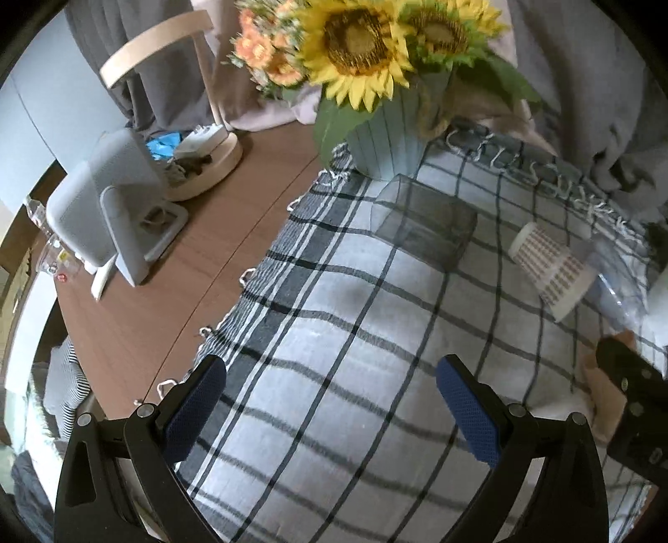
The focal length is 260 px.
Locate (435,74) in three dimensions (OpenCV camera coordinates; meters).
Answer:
(0.097, -0.193, 0.164)

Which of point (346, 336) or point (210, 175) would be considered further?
point (210, 175)

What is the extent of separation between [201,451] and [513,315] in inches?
13.07

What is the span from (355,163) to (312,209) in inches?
3.89

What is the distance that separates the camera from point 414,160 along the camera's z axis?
28.6cm

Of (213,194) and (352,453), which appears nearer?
(352,453)

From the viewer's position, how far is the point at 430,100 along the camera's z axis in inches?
7.52

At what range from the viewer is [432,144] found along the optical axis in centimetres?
33.2

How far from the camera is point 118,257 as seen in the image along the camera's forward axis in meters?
0.311

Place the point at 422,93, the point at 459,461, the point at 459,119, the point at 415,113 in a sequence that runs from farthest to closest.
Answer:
the point at 459,119
the point at 415,113
the point at 422,93
the point at 459,461

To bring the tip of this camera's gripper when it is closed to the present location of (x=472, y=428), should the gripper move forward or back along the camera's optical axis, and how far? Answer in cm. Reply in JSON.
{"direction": "back", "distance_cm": 6.2}

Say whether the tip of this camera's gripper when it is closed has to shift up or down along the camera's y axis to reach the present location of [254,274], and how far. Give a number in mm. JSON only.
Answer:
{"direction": "up", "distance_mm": 45}

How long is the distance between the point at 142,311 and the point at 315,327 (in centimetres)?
24.0

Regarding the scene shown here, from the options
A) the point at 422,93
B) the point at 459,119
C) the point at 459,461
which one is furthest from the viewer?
the point at 459,119

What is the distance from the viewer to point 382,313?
0.746 ft

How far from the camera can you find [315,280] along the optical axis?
253 millimetres

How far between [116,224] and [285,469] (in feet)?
1.017

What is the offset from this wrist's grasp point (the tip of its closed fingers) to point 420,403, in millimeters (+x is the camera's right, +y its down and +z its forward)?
(74, 64, 55)

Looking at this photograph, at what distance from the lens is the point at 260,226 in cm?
30.8

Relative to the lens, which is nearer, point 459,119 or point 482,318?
point 482,318

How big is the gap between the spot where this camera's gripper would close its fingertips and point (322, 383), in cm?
9.1

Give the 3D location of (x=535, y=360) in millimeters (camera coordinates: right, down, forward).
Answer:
(197, 74, 181)

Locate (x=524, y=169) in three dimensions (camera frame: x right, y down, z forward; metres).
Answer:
(0.295, -0.173, 0.280)

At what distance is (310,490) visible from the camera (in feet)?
0.528

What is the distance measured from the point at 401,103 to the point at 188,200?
35.1 cm

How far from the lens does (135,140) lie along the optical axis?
196 millimetres

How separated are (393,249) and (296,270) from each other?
10.3 centimetres
